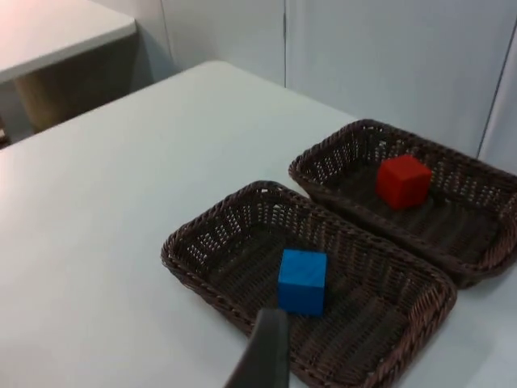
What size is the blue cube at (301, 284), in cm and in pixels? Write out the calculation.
Physical span ≈ 6.8 cm
Endpoints: (299, 313), (304, 251)
Span in the image = √((304 − 299)² + (313 − 251)²) = 62 px
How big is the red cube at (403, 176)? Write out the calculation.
Physical span ≈ 7.5 cm
Endpoints: (398, 208), (407, 154)
Span in the image = √((407 − 398)² + (208 − 154)²) = 55 px
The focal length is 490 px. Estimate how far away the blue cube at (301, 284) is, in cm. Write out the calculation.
Depth = focal length × physical span / span in the image = 490 × 6.8 / 62 = 53.7 cm
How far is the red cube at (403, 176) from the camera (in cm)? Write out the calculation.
Depth = focal length × physical span / span in the image = 490 × 7.5 / 55 = 66.8 cm
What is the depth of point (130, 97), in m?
0.980
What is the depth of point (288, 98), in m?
0.949
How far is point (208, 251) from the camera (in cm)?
60.8
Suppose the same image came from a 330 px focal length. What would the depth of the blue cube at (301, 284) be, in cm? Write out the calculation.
Depth = focal length × physical span / span in the image = 330 × 6.8 / 62 = 36.2 cm
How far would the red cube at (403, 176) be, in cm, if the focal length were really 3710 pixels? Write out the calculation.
Depth = focal length × physical span / span in the image = 3710 × 7.5 / 55 = 505.9 cm
